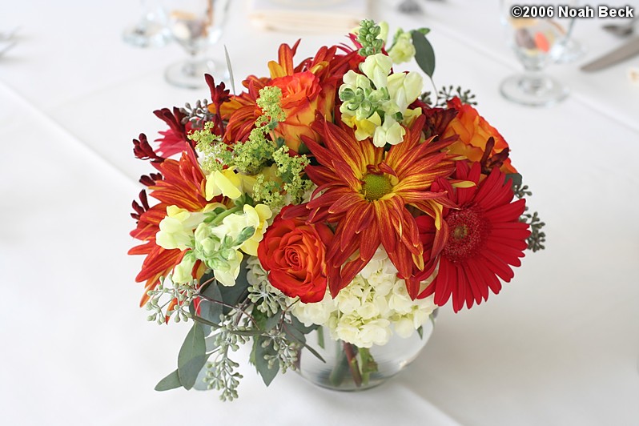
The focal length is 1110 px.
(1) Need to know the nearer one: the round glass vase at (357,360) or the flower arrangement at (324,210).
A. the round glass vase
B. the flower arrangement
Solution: B. the flower arrangement
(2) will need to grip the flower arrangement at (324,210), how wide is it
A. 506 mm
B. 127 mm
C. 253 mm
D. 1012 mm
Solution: C. 253 mm
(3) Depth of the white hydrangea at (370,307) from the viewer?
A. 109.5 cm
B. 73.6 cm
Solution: B. 73.6 cm
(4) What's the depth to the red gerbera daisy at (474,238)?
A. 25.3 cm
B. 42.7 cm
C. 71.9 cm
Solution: C. 71.9 cm
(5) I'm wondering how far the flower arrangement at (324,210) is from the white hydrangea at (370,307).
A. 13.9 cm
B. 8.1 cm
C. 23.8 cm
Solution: B. 8.1 cm
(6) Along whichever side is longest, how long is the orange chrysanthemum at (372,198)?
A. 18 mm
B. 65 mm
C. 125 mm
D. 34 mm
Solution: C. 125 mm
